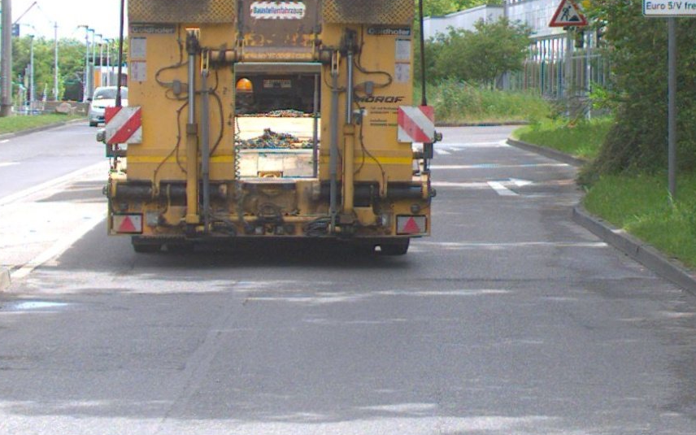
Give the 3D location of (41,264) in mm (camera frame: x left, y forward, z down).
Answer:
(2384, 21718, 364)

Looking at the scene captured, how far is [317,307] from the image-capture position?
1794 cm

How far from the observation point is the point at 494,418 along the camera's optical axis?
12.5 m

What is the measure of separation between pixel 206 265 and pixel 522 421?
31.3 feet

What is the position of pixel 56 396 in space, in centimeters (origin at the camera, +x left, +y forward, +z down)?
(136, 1308, 83)

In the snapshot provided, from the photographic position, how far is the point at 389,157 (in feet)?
69.4

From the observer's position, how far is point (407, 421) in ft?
39.9

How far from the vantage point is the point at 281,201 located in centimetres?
2145

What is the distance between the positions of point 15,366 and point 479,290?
5.77 m

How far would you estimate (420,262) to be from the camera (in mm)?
22313

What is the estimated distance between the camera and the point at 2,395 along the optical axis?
13208mm

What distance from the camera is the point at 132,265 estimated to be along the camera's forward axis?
71.3 ft

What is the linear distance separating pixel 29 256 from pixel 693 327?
7375mm

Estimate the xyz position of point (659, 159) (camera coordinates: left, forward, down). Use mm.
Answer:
(-3905, 34773, -713)

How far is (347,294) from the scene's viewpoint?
62.7 feet
